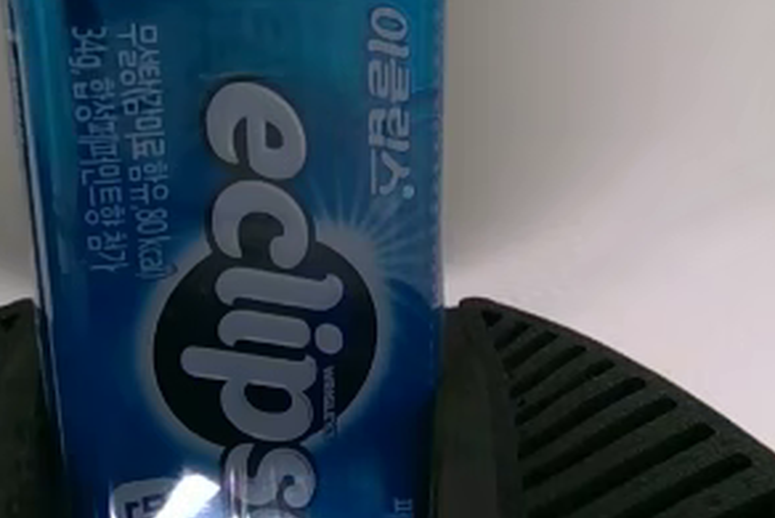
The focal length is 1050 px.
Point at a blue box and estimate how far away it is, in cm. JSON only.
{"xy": [229, 104], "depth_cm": 9.1}
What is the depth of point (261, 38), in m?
0.090
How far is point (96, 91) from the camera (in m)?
0.089
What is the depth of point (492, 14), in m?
0.148
